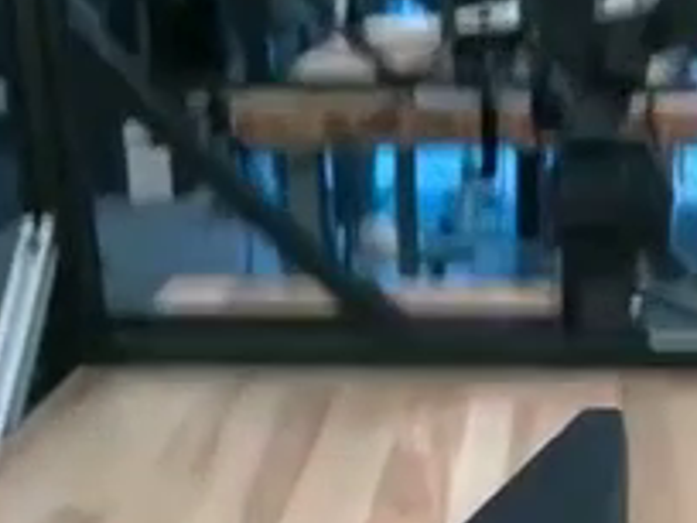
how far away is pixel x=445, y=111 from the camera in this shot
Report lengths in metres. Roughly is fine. 1.66 m.
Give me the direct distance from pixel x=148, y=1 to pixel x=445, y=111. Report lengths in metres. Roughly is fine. They're about 0.59 m apart.
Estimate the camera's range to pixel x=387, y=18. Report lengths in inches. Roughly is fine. Roughly 85 in.
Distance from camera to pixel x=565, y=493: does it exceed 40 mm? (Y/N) Y
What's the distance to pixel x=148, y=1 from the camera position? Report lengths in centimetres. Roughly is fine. Roughly 197 cm from the viewpoint.
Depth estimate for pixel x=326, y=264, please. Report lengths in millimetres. Close to 803 mm.
